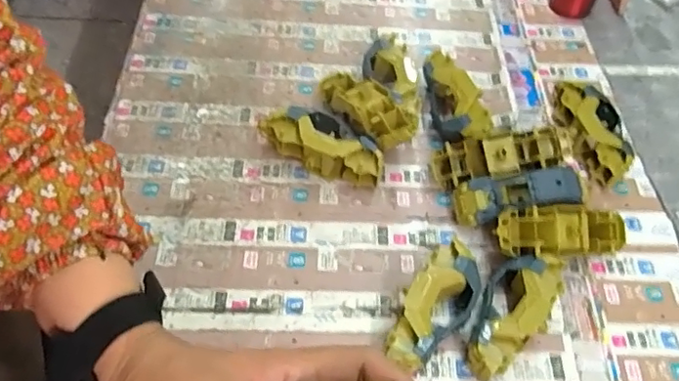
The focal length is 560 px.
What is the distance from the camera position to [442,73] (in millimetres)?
793

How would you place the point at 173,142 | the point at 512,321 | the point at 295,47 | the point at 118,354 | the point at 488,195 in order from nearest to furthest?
the point at 118,354 < the point at 512,321 < the point at 488,195 < the point at 173,142 < the point at 295,47

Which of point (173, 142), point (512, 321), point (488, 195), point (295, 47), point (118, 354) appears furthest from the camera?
point (295, 47)

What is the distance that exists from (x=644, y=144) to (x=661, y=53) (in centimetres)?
23.5

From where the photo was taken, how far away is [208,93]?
827 millimetres

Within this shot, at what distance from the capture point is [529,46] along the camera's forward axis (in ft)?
3.055

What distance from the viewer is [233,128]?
786 mm

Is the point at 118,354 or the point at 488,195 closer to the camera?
the point at 118,354

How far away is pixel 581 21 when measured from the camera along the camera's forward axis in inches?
37.83

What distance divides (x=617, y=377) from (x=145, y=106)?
0.696 m

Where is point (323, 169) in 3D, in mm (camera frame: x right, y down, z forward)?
(-20, -28, 746)

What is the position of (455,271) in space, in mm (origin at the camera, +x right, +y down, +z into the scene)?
(130, 90, 616)

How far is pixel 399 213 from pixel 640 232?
321 mm

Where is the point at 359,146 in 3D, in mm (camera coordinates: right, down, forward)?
(26, -56, 713)

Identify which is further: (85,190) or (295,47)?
(295,47)

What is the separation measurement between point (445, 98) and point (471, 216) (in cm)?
22.0

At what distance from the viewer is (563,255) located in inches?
24.86

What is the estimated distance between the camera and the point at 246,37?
0.902 meters

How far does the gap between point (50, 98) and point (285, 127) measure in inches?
15.61

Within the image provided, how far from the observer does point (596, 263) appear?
69.1 centimetres

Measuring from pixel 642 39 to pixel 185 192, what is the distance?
2.647 ft

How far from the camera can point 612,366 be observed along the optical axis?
618 millimetres

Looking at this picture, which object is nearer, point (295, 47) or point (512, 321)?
point (512, 321)
